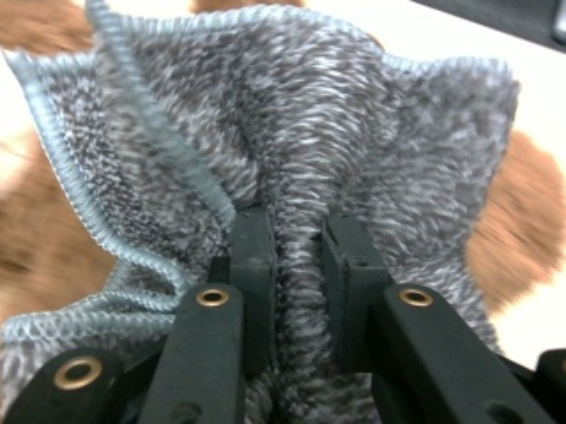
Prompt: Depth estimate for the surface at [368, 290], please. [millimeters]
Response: 84 millimeters

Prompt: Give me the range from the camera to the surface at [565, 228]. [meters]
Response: 0.259 meters

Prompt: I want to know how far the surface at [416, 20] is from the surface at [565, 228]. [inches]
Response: 8.0 inches

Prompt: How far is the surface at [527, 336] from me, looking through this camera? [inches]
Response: 8.7 inches

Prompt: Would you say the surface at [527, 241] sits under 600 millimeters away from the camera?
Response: yes

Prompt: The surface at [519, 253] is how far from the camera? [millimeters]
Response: 245 millimeters

